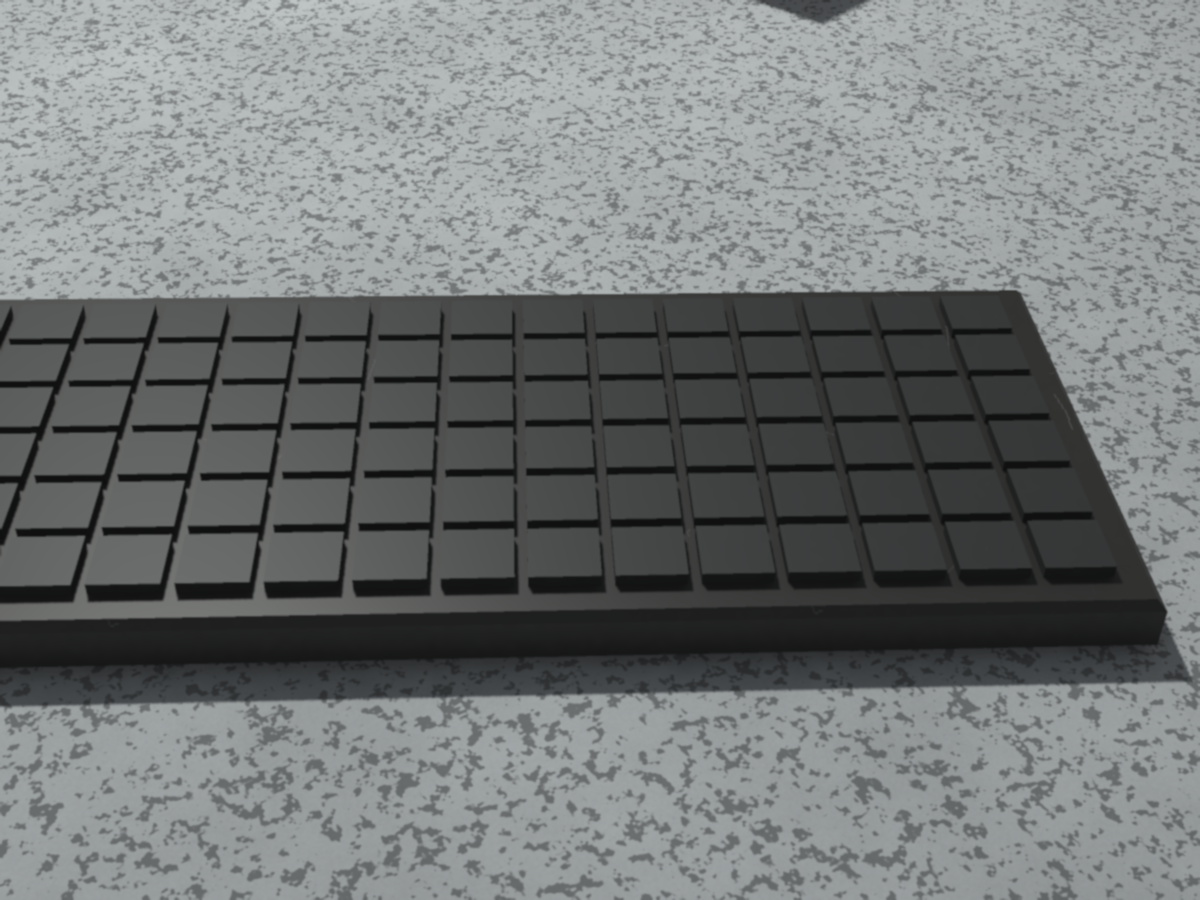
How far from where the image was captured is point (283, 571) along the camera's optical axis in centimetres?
35.9

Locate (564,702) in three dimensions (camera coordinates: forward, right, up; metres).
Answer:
(0.353, -0.008, -0.054)

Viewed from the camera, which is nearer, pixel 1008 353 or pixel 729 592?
pixel 729 592

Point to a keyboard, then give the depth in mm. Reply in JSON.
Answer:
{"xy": [547, 479], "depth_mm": 386}

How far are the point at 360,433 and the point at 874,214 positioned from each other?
200 millimetres

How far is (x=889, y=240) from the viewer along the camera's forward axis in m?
0.51

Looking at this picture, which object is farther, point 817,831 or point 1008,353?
point 1008,353

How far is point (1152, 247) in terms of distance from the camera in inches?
20.01

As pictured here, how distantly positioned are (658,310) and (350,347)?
84mm

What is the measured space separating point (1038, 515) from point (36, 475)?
232 millimetres

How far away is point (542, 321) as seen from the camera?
43.8 cm

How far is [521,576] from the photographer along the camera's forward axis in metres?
0.36

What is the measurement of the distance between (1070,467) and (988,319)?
0.199 ft

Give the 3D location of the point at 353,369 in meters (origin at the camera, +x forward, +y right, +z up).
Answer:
(0.419, -0.063, 0.020)

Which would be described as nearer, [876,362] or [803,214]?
[876,362]

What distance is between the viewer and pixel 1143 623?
1.191ft

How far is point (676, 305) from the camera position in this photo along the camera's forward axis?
446 mm

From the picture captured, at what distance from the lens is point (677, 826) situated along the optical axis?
32.7 cm
